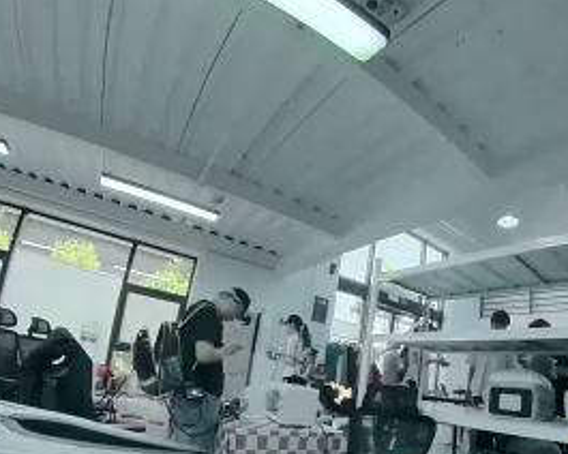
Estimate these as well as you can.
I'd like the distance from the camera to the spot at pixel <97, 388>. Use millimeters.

3719 millimeters

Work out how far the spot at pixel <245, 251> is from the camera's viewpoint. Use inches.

196.6 inches

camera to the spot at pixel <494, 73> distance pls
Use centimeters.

156.8 centimeters

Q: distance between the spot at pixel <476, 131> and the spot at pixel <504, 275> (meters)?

1.038 meters

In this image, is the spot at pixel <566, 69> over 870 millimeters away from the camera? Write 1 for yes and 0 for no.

1

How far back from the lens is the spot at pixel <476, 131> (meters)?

1.973 meters

